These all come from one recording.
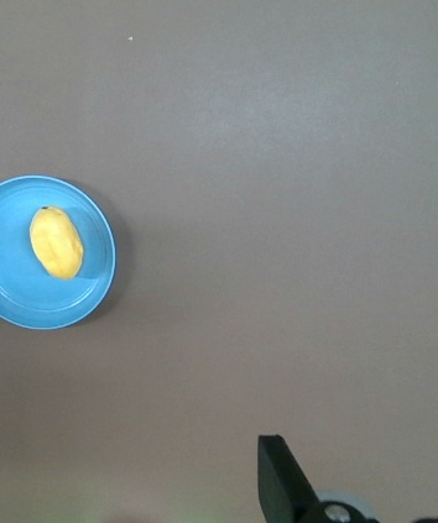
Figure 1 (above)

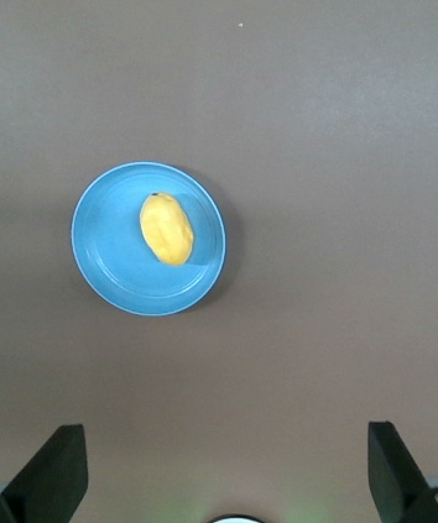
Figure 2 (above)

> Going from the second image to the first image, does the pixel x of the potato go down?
yes
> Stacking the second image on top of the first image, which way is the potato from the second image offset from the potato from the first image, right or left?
right
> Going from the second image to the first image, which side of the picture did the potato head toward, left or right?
left
